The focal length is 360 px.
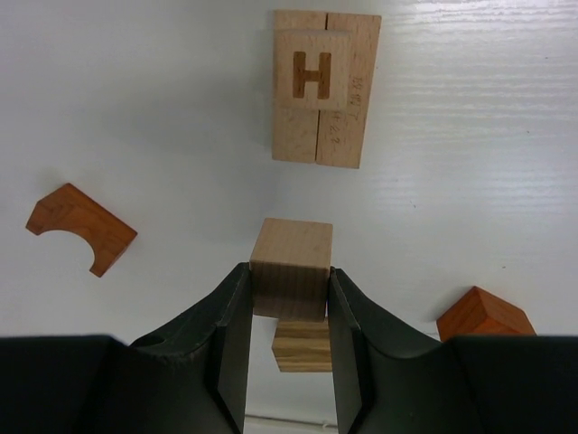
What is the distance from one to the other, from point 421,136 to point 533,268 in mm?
118

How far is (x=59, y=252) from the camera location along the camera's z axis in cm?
28.9

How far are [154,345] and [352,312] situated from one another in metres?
0.05

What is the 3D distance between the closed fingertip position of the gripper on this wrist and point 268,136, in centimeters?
9.5

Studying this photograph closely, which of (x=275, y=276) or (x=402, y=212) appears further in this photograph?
(x=402, y=212)

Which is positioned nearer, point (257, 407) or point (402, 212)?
point (402, 212)

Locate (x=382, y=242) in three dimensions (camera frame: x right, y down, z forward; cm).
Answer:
(5.7, 1.4, 23.5)

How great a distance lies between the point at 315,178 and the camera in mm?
219

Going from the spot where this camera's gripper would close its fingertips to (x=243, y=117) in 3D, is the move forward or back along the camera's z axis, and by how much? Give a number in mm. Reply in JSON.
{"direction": "forward", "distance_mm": 57}

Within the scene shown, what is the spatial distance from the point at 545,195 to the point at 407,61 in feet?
0.36

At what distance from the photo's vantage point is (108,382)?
1.56 inches

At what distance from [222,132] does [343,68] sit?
93 millimetres

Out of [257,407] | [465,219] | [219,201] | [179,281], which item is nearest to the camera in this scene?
[465,219]

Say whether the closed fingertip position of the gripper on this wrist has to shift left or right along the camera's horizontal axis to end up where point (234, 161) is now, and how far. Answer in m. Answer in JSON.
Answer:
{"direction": "left", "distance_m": 0.035}

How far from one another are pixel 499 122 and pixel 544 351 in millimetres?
186

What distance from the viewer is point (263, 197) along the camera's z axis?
23.1 centimetres

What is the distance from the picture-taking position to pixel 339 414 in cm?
10.9

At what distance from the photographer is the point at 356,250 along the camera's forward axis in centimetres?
24.2

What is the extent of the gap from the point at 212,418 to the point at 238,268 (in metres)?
0.07

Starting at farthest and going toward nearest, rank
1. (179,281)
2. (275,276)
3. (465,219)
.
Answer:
1. (179,281)
2. (465,219)
3. (275,276)

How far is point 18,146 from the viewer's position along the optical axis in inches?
9.46

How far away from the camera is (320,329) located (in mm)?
269

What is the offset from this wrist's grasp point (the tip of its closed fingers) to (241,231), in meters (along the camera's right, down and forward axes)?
(-0.035, -0.015, 0.100)

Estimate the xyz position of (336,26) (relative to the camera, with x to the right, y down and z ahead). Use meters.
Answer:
(0.019, -0.090, 0.163)

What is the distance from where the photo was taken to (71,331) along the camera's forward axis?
13.55 inches

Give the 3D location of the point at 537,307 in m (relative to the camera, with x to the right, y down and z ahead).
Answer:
(0.167, 0.060, 0.242)

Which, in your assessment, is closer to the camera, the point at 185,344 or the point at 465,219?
the point at 185,344
